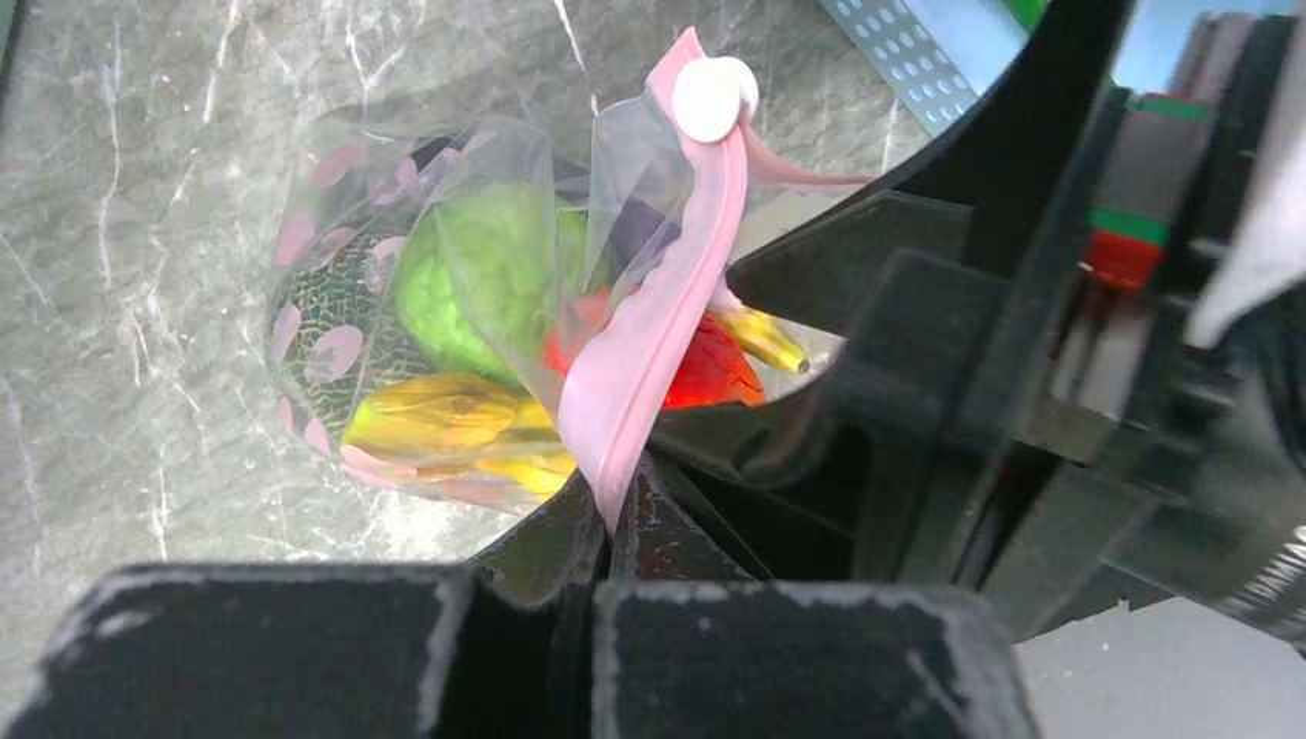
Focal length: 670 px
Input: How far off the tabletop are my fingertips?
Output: 0.242 metres.
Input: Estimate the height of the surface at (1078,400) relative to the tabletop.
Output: 0.326 metres.
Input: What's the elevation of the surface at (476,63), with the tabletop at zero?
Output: 0.000 metres.
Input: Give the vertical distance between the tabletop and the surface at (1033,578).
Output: 0.302 metres.
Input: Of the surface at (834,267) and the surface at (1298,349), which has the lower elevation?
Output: The surface at (834,267).
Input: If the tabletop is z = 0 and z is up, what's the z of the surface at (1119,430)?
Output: 0.328 metres.
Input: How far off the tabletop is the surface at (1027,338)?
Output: 0.327 metres.
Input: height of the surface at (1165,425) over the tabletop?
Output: 0.328 metres.
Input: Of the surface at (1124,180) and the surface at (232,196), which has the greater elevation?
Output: The surface at (1124,180).
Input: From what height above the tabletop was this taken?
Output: 0.383 metres.
